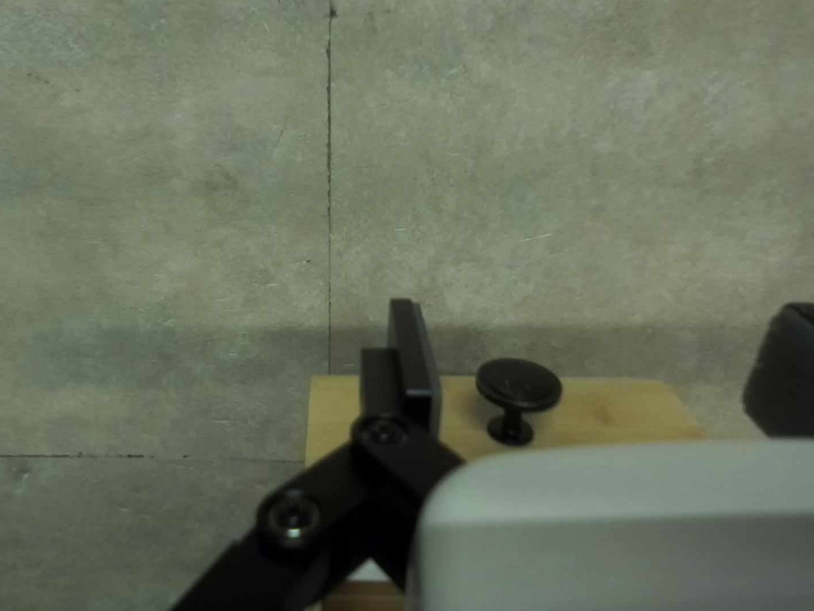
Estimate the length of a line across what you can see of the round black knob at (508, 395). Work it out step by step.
Real span ~ 2.4 cm
Edge pixels: (476, 372), (532, 412)
Span in pixels = sqrt((532 - 476)**2 + (412 - 372)**2) = 69 px
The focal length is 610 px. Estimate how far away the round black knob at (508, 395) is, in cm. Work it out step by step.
Distance from the camera = focal length * real span / span in pixels = 610 * 2.4 / 69 = 21.2 cm
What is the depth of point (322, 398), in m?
0.259
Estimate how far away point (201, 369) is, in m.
0.374
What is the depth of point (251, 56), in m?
0.288
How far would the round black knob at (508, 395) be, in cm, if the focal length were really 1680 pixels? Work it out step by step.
Distance from the camera = focal length * real span / span in pixels = 1680 * 2.4 / 69 = 58.4 cm
